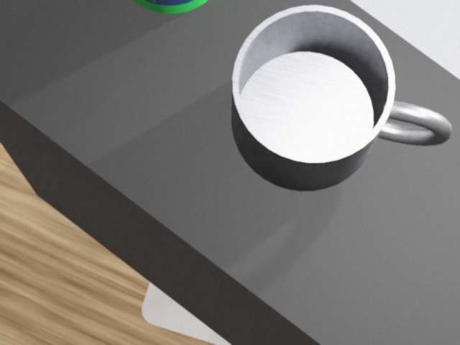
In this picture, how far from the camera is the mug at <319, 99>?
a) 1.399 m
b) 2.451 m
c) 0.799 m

c

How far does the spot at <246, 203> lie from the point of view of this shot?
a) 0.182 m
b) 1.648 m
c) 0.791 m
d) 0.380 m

c

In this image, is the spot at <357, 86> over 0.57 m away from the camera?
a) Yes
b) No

a

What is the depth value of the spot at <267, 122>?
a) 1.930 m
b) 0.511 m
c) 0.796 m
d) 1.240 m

c

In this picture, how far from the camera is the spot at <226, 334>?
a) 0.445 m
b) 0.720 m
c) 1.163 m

c

